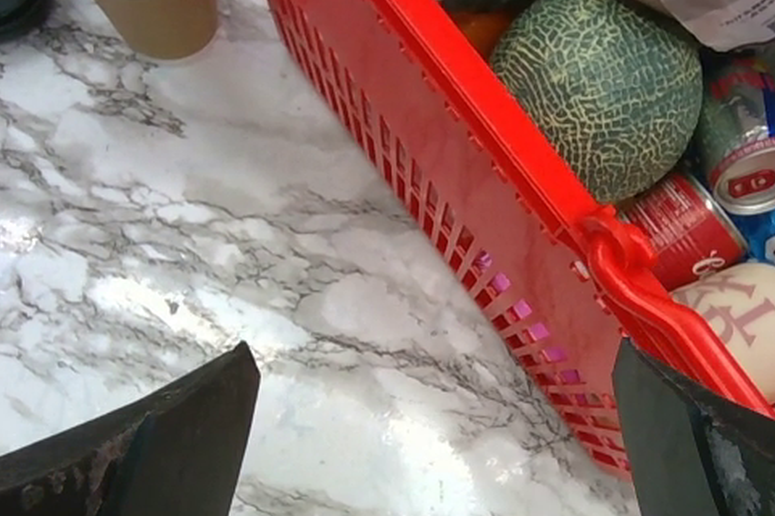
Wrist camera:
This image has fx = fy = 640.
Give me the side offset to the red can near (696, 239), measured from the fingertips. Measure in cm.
Right: 14.2 centimeters
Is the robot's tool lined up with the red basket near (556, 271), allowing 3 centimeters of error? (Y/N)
N
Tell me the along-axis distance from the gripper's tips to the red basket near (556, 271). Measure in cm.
Roughly 8.8 centimeters
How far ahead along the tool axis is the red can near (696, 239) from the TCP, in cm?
Roughly 16.7 centimeters
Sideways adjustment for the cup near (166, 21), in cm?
Left: 17.4 centimeters
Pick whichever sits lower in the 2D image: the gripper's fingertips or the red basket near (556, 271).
The gripper's fingertips
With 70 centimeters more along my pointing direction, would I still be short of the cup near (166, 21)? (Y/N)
N
